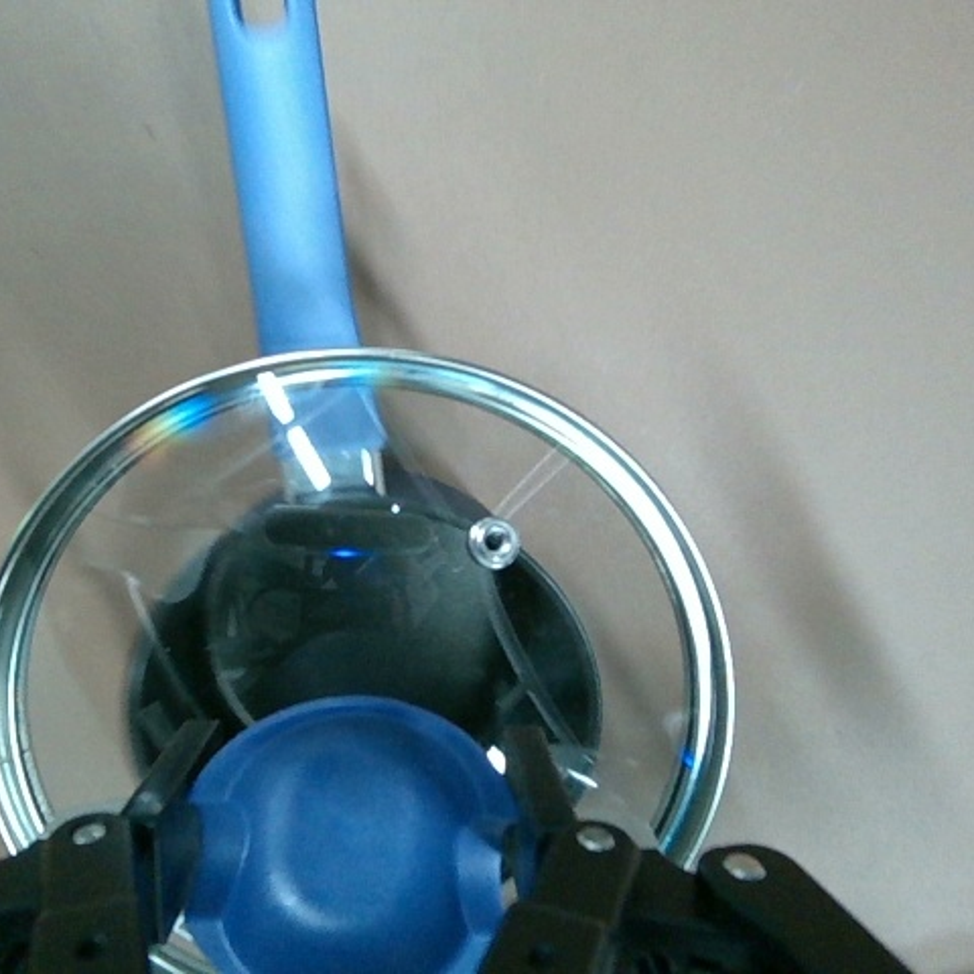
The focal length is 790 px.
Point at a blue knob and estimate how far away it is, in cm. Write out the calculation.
Location: (350, 822)
Opposite edges: (197, 835), (504, 835)
Apparent size = 504 - 197 = 307 px
Physical size ≈ 5.3 cm
Distance from the camera = focal length · physical size / apparent size = 790 · 5.3 / 307 = 13.6 cm
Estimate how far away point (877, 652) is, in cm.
36.7
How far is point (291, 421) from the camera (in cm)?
19.4
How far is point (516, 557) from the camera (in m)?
0.20
